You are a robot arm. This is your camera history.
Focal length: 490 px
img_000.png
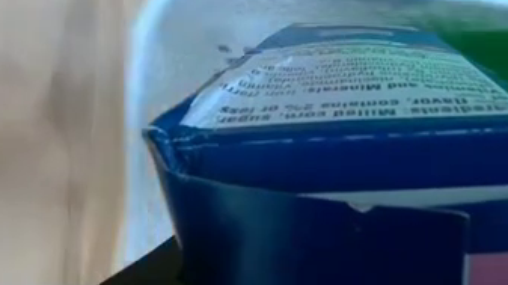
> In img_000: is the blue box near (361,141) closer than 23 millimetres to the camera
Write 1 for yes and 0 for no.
0
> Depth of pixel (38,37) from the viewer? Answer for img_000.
213 millimetres.
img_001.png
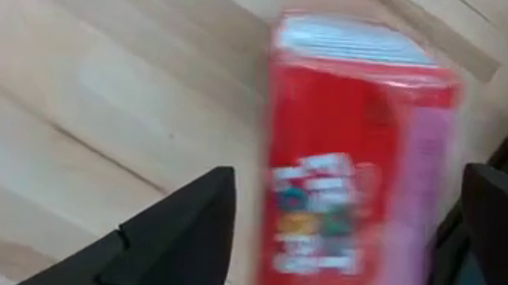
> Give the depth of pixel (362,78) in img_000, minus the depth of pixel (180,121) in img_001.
-159 millimetres.
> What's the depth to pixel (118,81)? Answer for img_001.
228 millimetres.
